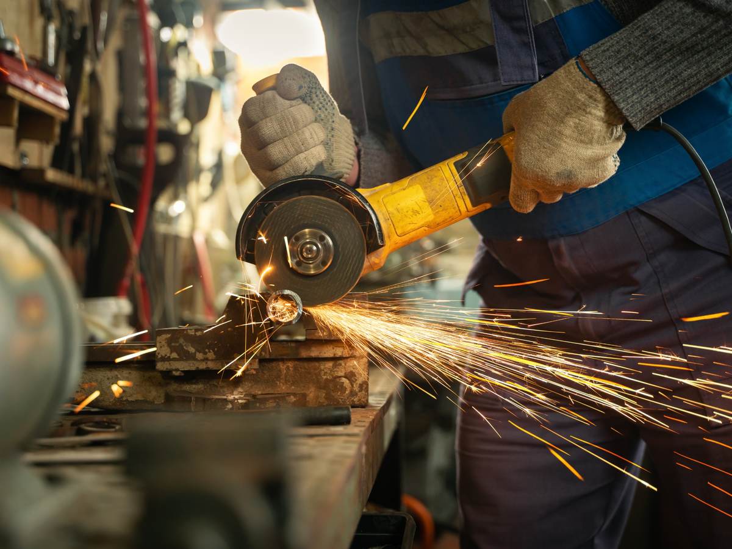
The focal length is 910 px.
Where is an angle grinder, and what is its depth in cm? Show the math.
Pixel: (361, 222)
Opposite edges: (238, 257), (510, 171)
Size in pixels = sqrt((510 - 238)^2 + (257 - 171)^2) = 285 px
Actual size: about 31.0 cm
Depth = focal length * actual size / size in pixels = 910 * 31.0 / 285 = 99.0 cm
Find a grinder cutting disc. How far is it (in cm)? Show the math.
Pixel: (311, 249)
Opposite edges: (260, 228), (361, 269)
Size in pixels = sqrt((361 - 260)^2 + (269 - 228)^2) = 109 px
Actual size: about 11.7 cm
Depth = focal length * actual size / size in pixels = 910 * 11.7 / 109 = 97.7 cm
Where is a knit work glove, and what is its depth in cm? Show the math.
Pixel: (561, 136)
Opposite edges: (527, 211), (588, 77)
Size in pixels = sqrt((588 - 527)^2 + (211 - 77)^2) = 147 px
Actual size: about 15.5 cm
Depth = focal length * actual size / size in pixels = 910 * 15.5 / 147 = 96.0 cm
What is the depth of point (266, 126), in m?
1.03
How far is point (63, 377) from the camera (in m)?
0.65
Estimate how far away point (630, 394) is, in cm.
110.0
